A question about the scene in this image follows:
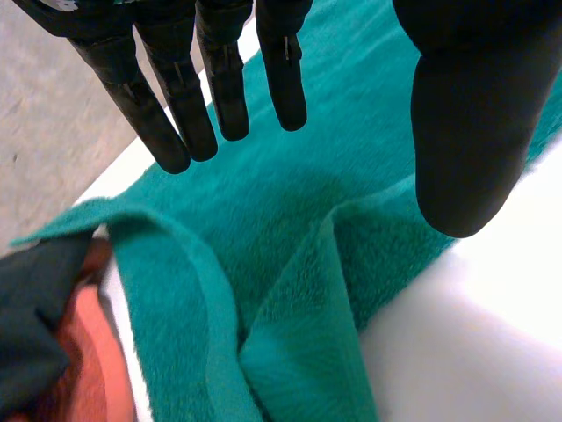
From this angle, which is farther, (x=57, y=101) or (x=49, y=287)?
(x=57, y=101)

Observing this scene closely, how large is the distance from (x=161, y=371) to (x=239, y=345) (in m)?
0.056

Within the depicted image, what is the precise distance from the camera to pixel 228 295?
0.734 ft

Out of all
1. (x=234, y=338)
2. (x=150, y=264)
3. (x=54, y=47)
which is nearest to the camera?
(x=234, y=338)

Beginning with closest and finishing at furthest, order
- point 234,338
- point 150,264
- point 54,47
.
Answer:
point 234,338 < point 150,264 < point 54,47

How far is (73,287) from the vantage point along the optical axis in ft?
0.911

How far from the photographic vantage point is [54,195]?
53.7cm

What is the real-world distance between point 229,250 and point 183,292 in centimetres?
4.5

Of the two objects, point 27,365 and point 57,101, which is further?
point 57,101

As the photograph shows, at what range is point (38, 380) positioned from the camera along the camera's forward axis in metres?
0.212

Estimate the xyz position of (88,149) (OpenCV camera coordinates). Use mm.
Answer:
(-311, -103, 550)

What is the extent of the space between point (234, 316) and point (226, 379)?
37mm

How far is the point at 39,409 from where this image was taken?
0.212 metres

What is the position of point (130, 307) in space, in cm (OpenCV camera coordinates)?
(-11.5, 7.1, 26.2)

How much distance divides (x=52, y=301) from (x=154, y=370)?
0.340 ft

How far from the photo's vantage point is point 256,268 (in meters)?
0.231

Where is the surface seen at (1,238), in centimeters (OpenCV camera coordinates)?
(-41.8, 3.7, 50.9)

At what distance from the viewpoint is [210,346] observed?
0.671 feet

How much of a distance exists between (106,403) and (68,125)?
46.2 centimetres

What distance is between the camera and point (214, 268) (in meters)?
0.246

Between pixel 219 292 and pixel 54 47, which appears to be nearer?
pixel 219 292

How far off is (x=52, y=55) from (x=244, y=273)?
48.5 centimetres

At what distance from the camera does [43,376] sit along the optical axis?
0.215m
